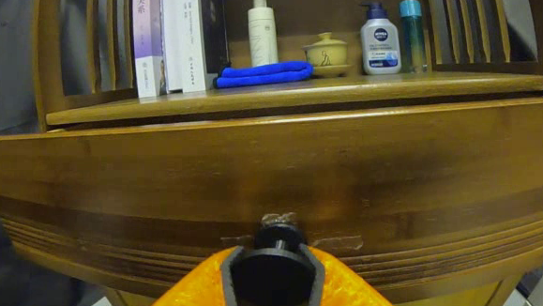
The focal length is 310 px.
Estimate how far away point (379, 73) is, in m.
0.477
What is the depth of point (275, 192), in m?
0.154
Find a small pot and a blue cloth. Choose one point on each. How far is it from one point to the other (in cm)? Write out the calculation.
Small pot: at (328, 50), depth ≈ 47.0 cm
Blue cloth: at (291, 71), depth ≈ 42.1 cm
Offset in the image plane ≈ 8.1 cm
Depth offset = 47.0 − 42.1 = 4.9 cm
Distance = √(offset in the image plane² + depth offset²) = √(8.1² + 4.9²) = 9.5 cm
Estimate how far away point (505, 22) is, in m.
0.280
